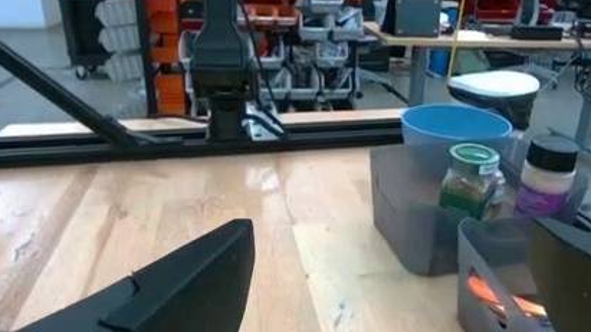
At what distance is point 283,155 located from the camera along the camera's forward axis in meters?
0.698

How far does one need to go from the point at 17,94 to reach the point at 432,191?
4061 mm

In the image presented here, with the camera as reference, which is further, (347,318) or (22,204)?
(22,204)

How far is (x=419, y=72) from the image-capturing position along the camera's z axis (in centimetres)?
264.9

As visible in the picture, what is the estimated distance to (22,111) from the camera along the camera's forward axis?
3464 mm

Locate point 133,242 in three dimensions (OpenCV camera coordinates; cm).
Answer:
(-16.3, 7.7, 49.1)

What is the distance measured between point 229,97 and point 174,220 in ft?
0.745

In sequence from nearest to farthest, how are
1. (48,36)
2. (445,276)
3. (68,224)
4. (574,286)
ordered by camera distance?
(574,286)
(445,276)
(68,224)
(48,36)

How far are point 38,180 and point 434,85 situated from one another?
337.9 cm

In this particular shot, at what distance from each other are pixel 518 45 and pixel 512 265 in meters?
2.160

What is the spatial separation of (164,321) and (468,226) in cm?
33.9

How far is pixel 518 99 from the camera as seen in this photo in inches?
79.68

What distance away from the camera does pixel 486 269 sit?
311mm

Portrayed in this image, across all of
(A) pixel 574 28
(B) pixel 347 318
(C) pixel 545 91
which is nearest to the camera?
(B) pixel 347 318

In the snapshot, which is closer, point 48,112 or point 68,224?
point 68,224

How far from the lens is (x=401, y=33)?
2.248 meters

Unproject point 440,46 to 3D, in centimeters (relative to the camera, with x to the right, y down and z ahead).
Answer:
(71.7, -58.7, 220.8)

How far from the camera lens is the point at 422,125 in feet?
2.165

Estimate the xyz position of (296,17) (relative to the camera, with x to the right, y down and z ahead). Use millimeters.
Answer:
(13, -711, 2223)

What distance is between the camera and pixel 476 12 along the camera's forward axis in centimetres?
472.7

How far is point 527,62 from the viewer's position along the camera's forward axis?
14.586 ft

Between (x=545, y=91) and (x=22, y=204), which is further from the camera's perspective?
(x=545, y=91)

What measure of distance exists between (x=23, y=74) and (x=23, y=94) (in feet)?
12.161
